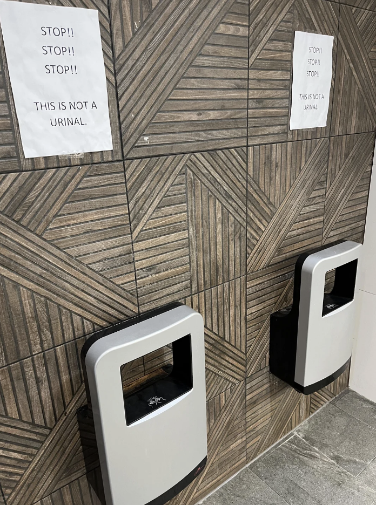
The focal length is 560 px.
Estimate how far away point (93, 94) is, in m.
1.274
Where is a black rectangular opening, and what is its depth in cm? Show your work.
Pixel: (160, 383)
Opposite edges: (126, 418), (190, 344)
Size in the image = sqrt((190 - 126)^2 + (418 - 344)^2) = 98 px
Real size: about 26.0 cm
Depth = focal length * real size / size in the image = 560 * 26.0 / 98 = 148.6 cm
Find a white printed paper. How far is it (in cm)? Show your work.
Pixel: (310, 80)
Opposite edges: (307, 127), (315, 33)
Size in the image = sqrt((315 - 307)^2 + (127 - 33)^2) = 94 px
Real size: about 28.5 cm
Depth = focal length * real size / size in the image = 560 * 28.5 / 94 = 169.8 cm
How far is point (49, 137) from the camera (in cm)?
123.7
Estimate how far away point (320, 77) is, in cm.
170.9
